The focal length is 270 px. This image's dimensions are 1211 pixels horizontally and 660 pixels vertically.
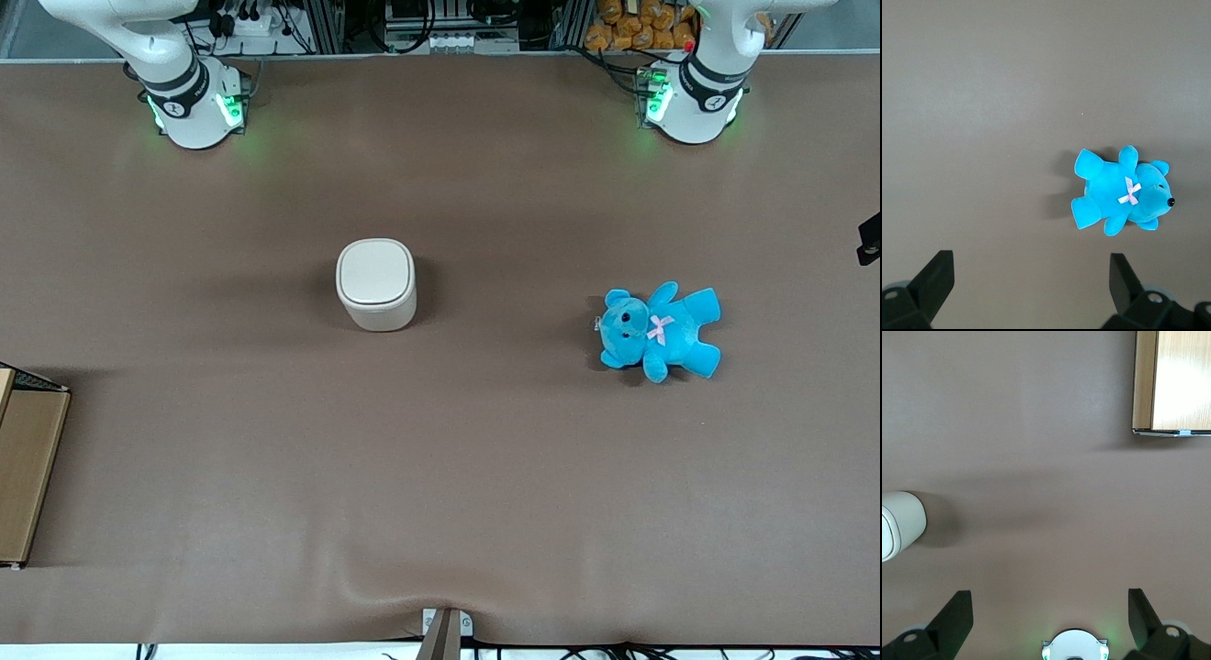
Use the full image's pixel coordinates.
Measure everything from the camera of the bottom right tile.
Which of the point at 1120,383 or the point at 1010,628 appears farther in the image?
the point at 1010,628

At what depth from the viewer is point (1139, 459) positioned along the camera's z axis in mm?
606

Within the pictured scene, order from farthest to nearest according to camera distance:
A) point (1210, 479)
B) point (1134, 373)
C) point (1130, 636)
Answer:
point (1130, 636), point (1210, 479), point (1134, 373)

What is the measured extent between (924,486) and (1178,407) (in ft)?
1.922

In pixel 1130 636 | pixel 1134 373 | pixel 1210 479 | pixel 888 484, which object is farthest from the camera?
pixel 1130 636

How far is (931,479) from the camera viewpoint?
2.177ft

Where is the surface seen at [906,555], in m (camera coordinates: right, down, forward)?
(-0.365, 0.157, 0.720)

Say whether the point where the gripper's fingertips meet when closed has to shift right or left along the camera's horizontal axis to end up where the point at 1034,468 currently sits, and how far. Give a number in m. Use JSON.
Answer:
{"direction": "left", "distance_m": 0.031}

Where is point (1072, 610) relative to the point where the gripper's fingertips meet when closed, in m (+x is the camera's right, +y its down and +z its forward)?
(0.067, 0.262, 0.565)

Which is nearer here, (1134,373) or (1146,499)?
(1134,373)

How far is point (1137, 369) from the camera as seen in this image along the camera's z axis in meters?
0.549

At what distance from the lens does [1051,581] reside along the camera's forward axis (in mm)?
704

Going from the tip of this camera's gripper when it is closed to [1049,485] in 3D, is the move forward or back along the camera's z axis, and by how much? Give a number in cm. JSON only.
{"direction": "forward", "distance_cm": 48.6}

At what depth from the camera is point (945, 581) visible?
2.393 feet

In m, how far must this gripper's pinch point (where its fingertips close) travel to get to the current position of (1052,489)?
0.493

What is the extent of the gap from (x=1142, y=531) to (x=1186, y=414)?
319 mm

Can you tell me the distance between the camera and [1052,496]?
646 mm

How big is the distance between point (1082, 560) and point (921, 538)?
42.0cm

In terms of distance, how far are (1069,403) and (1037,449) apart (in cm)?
12.6

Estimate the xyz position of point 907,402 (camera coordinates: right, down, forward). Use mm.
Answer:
(-312, -212, 623)

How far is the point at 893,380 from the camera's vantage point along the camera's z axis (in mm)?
614

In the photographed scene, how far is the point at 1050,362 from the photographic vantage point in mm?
574

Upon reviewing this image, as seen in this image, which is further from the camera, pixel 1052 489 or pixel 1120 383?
pixel 1052 489

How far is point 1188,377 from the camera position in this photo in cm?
41.1

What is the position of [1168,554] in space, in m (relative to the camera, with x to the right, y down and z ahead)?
(0.315, 0.152, 0.657)

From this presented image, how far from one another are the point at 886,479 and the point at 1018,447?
0.334m

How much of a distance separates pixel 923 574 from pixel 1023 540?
29.2 cm
